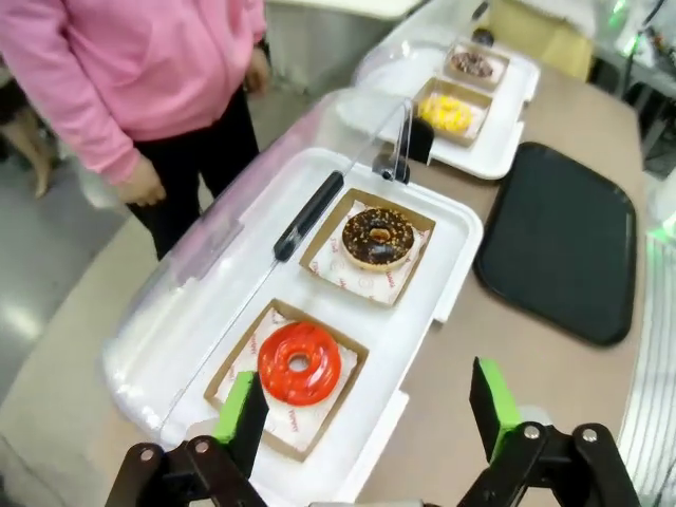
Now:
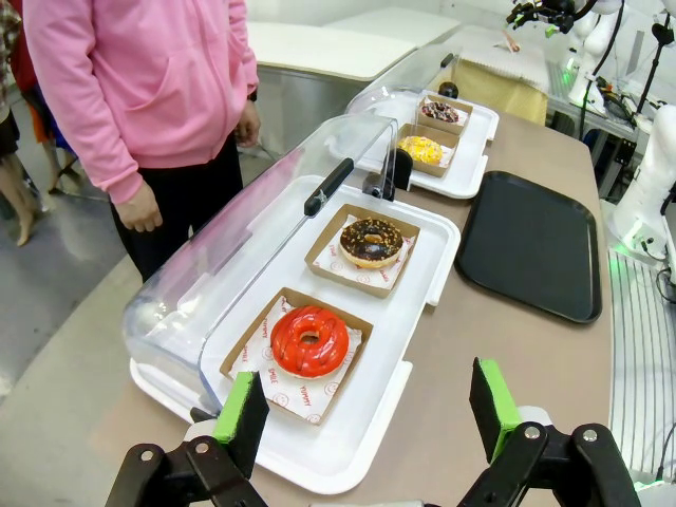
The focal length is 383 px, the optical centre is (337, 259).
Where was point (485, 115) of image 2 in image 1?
[523, 69]
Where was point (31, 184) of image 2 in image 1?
[47, 132]
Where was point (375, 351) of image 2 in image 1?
[371, 374]
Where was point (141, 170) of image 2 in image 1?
[137, 144]
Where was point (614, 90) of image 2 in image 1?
[662, 42]
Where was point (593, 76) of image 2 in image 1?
[643, 26]
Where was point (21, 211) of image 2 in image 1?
[37, 163]
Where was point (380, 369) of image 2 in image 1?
[375, 395]
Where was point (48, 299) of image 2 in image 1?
[67, 251]
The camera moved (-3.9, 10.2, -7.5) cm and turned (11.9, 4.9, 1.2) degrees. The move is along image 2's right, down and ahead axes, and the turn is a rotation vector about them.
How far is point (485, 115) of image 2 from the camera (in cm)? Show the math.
Match in image 1: (523, 69)
Lens distortion: too large to triangulate
Depth by eye ≈ 93.9 cm
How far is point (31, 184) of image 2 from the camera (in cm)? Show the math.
Match in image 1: (47, 132)
Lens distortion: too large to triangulate
Depth by eye ≈ 181.1 cm
